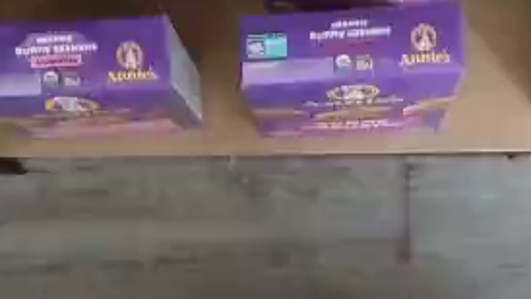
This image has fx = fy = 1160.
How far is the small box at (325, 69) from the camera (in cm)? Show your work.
Real span ≈ 13.7 cm
Opposite edges: (242, 73), (463, 64)
Span in pixels = sqrt((463 - 242)^2 + (73 - 64)^2) = 221 px
Depth = focal length * real span / span in pixels = 1160 * 13.7 / 221 = 71.9 cm
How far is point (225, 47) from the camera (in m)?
0.936
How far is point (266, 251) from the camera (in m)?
1.013
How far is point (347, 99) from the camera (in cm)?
79.1
